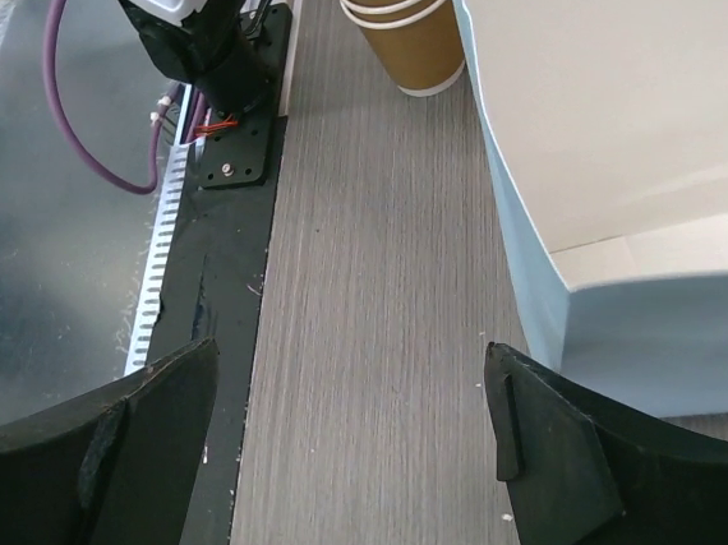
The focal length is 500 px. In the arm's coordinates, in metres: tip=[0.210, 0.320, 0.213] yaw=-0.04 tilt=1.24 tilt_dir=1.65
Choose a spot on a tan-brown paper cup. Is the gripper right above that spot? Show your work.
Tan-brown paper cup: at (408, 26)
Where the gripper would land: (449, 421)
Error right in the image ≈ 0.000 m
Error up in the image ≈ 0.247 m
Image right, in the arm's axes = (cos(yaw), sin(yaw)) = (cos(-0.04), sin(-0.04)) = (0.999, -0.040)
Image up, in the arm's axes = (-sin(yaw), cos(yaw)) = (0.040, 0.999)
Move = error right × image right + error up × image up = 0.000 × (0.999, -0.040) + 0.247 × (0.040, 0.999) = (0.010, 0.247) m
New position = tip + move = (0.210, 0.320) + (0.010, 0.247) = (0.220, 0.567) m
Length of the move = √(0.010² + 0.247²) = 0.247 m
Lined up (within 0.02 m)? 0.247 ≥ 0.02, so no
